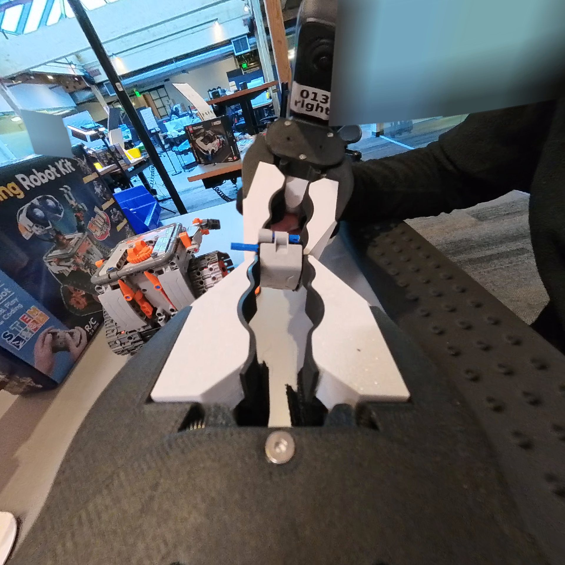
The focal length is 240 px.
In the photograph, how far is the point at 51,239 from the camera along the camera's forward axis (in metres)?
0.320

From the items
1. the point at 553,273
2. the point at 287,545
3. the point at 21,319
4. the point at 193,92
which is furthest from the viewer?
the point at 193,92

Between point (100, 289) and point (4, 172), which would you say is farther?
point (4, 172)

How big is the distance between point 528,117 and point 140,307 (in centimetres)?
47.2

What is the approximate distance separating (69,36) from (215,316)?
304.77 inches

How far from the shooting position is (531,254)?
4.194ft

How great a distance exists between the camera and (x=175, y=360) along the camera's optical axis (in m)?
0.072

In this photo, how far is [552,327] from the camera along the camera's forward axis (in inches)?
9.43

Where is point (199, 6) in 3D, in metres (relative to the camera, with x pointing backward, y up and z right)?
(-4.906, 5.722, -1.720)

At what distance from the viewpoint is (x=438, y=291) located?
0.811 ft

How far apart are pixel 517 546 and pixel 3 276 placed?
0.411 m

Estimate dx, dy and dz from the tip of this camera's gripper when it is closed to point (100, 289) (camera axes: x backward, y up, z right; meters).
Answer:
(-0.097, -0.023, -0.191)

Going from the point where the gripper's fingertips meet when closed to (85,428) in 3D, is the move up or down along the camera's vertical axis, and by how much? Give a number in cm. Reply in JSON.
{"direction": "down", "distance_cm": 5.0}

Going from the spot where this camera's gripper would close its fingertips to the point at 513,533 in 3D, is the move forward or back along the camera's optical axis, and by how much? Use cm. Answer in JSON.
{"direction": "back", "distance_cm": 11.0}

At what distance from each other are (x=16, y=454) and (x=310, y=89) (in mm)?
439

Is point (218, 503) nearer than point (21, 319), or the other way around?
point (218, 503)

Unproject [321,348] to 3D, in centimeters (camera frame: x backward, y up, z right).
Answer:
(-7.6, -2.1, 1.3)

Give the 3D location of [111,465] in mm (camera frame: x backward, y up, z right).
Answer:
(-50, -38, -36)

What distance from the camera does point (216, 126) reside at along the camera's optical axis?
5.064 ft

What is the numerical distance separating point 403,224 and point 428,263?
10.1 centimetres

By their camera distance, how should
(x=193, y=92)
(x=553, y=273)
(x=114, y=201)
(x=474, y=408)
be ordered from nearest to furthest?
(x=474, y=408)
(x=553, y=273)
(x=114, y=201)
(x=193, y=92)

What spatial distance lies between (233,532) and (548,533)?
18.6cm

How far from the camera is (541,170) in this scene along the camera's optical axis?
0.231 metres

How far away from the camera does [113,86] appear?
3.778ft

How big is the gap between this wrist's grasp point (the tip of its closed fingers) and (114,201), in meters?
0.470

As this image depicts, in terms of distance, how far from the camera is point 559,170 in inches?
8.39
